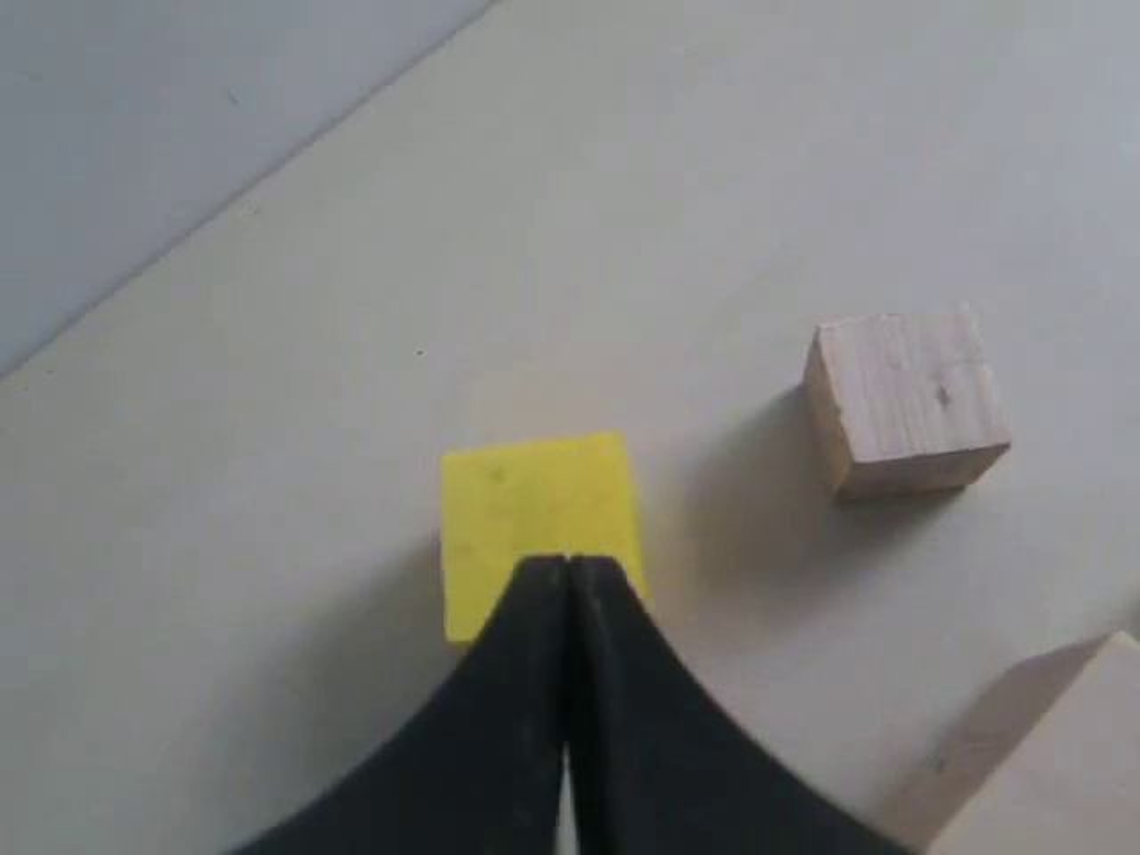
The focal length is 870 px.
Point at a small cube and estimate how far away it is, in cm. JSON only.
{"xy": [905, 405], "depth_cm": 27.7}
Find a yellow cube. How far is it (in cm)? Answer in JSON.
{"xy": [533, 522], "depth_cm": 26.9}
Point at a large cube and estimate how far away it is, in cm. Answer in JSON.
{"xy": [1050, 765], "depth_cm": 20.8}
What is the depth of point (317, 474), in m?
0.351
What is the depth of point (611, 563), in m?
0.113
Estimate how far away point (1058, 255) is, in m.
0.342
